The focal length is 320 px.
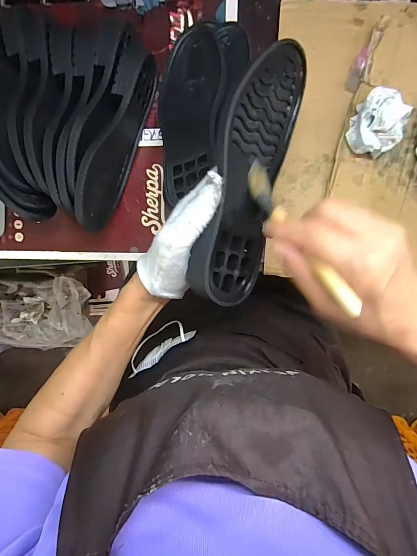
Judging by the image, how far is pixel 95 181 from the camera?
1.188ft

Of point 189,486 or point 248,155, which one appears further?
point 248,155

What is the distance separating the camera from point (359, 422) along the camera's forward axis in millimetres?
230

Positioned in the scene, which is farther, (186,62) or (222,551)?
(186,62)

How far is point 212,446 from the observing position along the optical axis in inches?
7.10

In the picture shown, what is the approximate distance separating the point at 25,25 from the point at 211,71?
8.44 inches

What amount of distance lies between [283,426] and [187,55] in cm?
40.5

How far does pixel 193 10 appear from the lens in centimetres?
40.3

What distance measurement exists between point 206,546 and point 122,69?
0.426m

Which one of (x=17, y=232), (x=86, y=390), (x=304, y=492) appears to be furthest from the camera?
(x=17, y=232)

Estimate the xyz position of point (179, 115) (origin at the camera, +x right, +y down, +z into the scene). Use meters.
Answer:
(-0.033, -0.186, 0.373)

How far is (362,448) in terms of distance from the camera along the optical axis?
0.211 m

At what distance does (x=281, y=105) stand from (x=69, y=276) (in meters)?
0.890

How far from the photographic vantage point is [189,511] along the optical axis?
181 millimetres

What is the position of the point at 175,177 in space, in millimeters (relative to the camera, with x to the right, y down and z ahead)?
(-36, -108, 351)

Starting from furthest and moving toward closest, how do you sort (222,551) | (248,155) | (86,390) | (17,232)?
(17,232) > (86,390) > (248,155) > (222,551)

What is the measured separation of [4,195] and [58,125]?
0.098m

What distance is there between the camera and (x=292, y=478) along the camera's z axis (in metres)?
0.192

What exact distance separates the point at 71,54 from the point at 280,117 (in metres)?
0.249

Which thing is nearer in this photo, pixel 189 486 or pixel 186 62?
pixel 189 486

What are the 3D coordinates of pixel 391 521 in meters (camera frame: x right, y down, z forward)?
(0.101, 0.135, 0.177)

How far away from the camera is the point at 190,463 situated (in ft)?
0.552

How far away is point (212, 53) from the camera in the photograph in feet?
1.208
